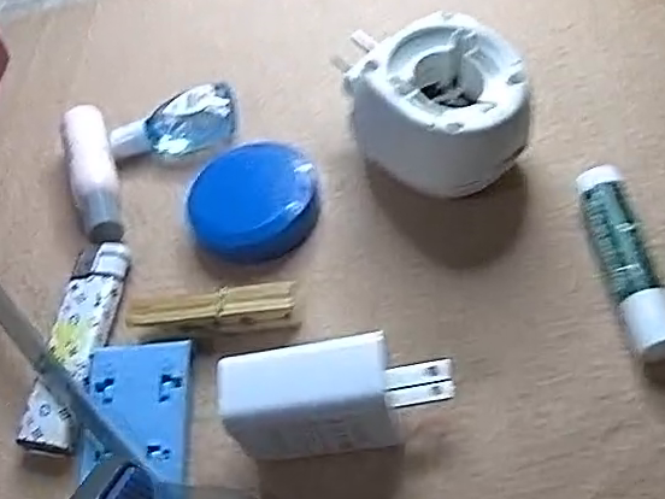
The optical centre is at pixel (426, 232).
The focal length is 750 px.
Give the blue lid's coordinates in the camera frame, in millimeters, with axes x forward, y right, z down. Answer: (268, -65, -23)
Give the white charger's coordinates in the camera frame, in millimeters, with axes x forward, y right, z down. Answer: (198, -33, 39)
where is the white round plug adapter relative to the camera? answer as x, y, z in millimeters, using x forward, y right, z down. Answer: (240, 4, -47)
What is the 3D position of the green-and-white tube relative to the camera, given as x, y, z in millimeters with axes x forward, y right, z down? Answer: (237, 63, -1)
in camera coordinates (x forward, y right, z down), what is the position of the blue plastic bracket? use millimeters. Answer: (231, -96, 46)
